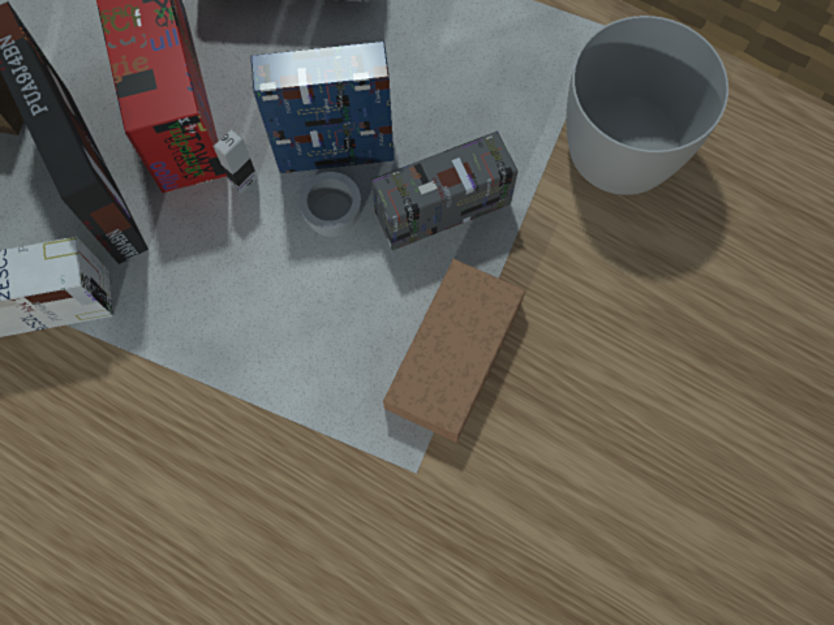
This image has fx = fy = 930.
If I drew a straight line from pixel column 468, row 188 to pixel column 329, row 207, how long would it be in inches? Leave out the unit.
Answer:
3.8
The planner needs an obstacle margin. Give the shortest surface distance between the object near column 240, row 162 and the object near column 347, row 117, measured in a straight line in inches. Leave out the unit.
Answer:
0.6
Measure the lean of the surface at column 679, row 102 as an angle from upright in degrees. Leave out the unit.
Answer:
10
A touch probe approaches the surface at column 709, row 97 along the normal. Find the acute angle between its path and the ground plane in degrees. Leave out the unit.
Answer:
4
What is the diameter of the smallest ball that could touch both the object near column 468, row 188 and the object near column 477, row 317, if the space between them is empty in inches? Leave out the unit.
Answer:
1.1
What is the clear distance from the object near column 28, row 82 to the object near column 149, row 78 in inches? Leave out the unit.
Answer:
0.9
